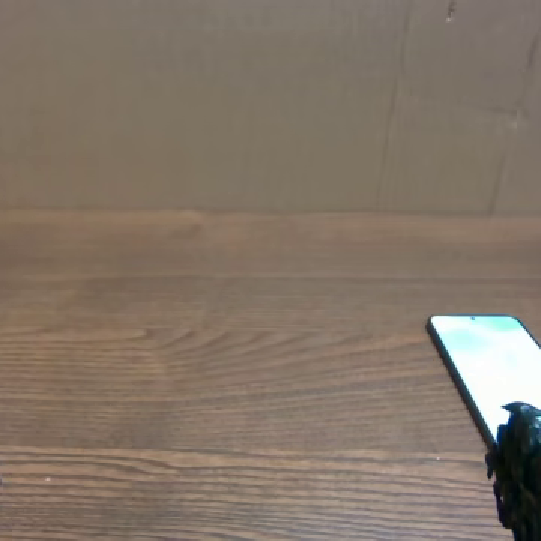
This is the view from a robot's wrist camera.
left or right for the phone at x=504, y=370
Right.
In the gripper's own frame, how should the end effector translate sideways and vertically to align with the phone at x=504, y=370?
Right: 197 mm / down: 145 mm.
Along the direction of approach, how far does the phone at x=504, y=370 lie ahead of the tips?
Around 212 mm.
